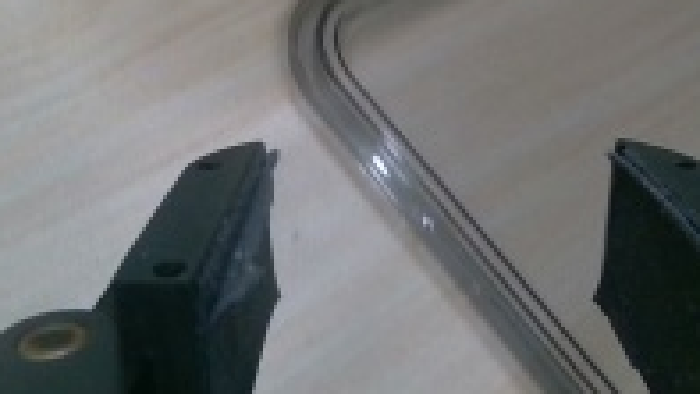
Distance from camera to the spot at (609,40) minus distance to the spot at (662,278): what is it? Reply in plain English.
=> The camera's distance to the spot at (609,40) is greater than its distance to the spot at (662,278) by 14.7 centimetres.
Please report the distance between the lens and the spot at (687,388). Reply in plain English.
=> The spot at (687,388) lies at roughly 8.3 centimetres from the camera.
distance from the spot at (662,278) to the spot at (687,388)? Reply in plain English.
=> The distance of the spot at (662,278) from the spot at (687,388) is about 1.2 centimetres.
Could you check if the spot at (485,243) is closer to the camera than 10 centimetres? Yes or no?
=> no
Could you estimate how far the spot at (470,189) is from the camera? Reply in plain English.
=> The spot at (470,189) sits 19.6 centimetres from the camera.
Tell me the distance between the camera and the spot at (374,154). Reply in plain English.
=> The distance from the camera to the spot at (374,154) is 19.3 centimetres.
